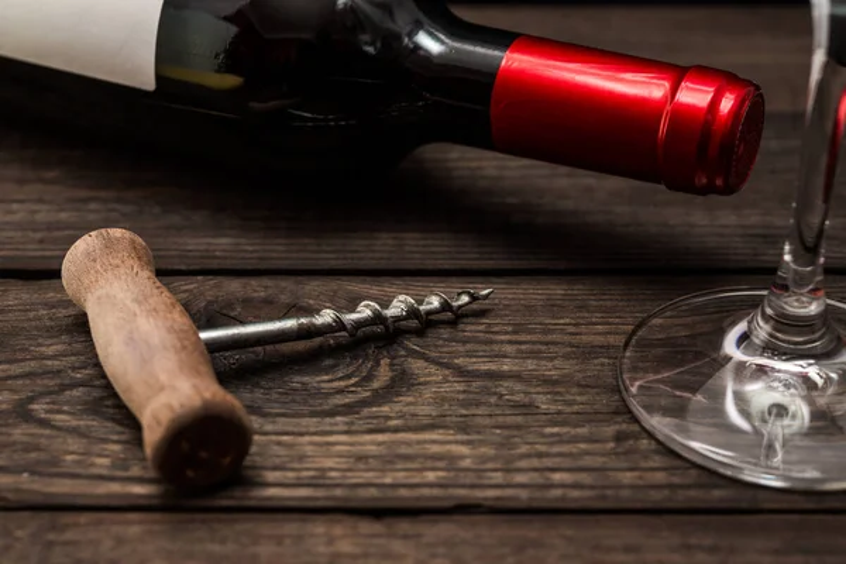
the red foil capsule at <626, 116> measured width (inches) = 1.1
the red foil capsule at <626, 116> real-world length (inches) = 2.5
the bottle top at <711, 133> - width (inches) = 1.1
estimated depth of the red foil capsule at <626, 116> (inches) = 17.3
